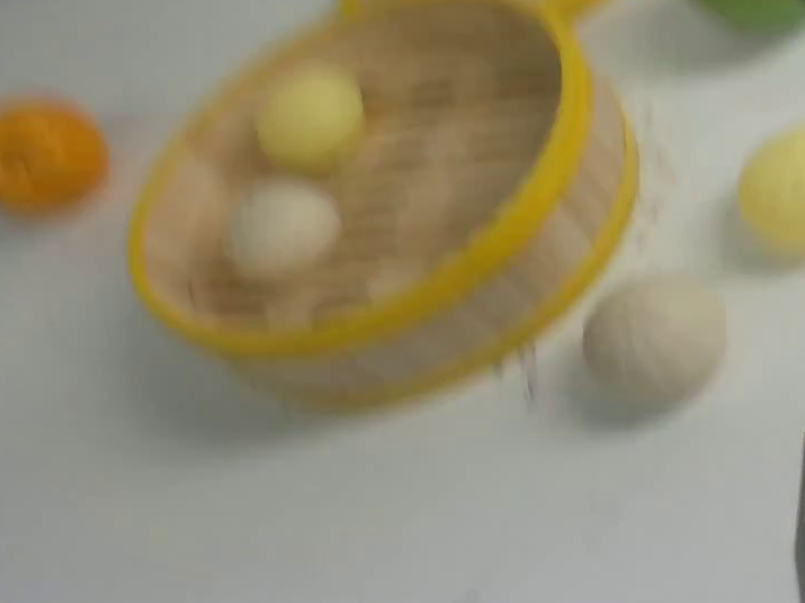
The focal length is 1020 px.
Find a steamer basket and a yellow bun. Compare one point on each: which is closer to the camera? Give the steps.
Steamer basket: at (485, 188), depth ~ 43.3 cm
Yellow bun: at (310, 115), depth ~ 48.0 cm
Depths: 43.3 < 48.0
Closer to the camera: steamer basket
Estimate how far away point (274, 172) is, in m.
0.506
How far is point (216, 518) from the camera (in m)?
0.436
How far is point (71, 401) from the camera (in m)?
0.534
